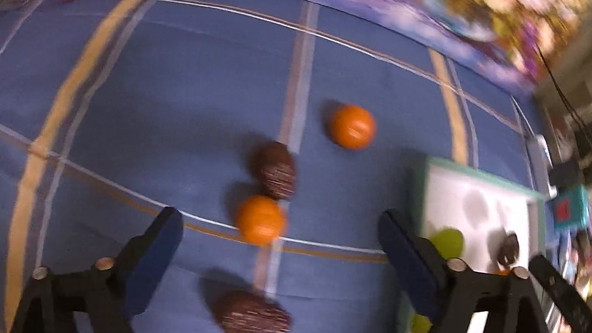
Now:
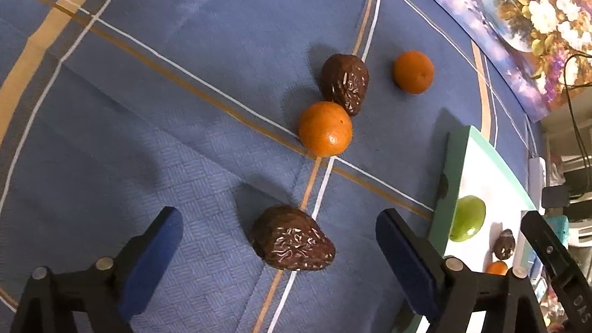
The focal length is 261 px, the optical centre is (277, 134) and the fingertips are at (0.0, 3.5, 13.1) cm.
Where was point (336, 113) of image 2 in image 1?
[261, 208]
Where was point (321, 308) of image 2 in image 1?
out of view
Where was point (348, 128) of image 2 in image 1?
[279, 215]
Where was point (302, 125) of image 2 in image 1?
[238, 221]
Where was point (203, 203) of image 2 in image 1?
[172, 299]
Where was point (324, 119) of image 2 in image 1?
[251, 215]
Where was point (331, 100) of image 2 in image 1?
[262, 192]
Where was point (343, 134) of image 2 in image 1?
[274, 222]
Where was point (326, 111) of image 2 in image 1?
[253, 207]
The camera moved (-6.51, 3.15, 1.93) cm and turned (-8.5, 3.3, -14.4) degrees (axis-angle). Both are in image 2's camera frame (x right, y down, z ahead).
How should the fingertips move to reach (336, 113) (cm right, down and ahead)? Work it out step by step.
In image 1: (261, 208)
Lens distortion: small
Corrected for the turn = (261, 208) rotated by (8.5, -3.3, 14.4) degrees = (234, 160)
Parallax in x = 234 - 336 = -102 px
Pixels from centre = 234 - 277 = -43 px
Depth = (focal length * move right - pixels from centre * move ahead) / parallax = (261 * (-6.51) - (-43) * 1.93) / (-102) = (-1699.11 - (-82.99)) / (-102) = -1616.12 / (-102) = 15.8 cm
Right of the camera = (x - centre x) * depth / focal length = (336 - 277) * 15.8 / 261 = 3.6 cm
Down from the camera = (y - centre y) * depth / focal length = (113 - 134) * 15.8 / 261 = -1.3 cm
From the fingertips = (right, down, depth) - fingertips = (3.6, -1.3, 15.8) - (0.0, 3.5, 13.1) = (3.6, -4.8, 2.7) cm
If I closed now, would that point be between the fingertips? no
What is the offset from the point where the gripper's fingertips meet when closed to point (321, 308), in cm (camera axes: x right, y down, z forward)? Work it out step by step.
In image 1: out of view, so can't triangulate
Depth: about 15.0 cm
Right of the camera: about 3.0 cm
Down from the camera: about 12.1 cm
From the fingertips = (right, down, depth) - fingertips = (3.0, 12.1, 15.0) - (0.0, 3.5, 13.1) = (3.0, 8.6, 1.9) cm
If I closed now, would that point be between the fingertips? no
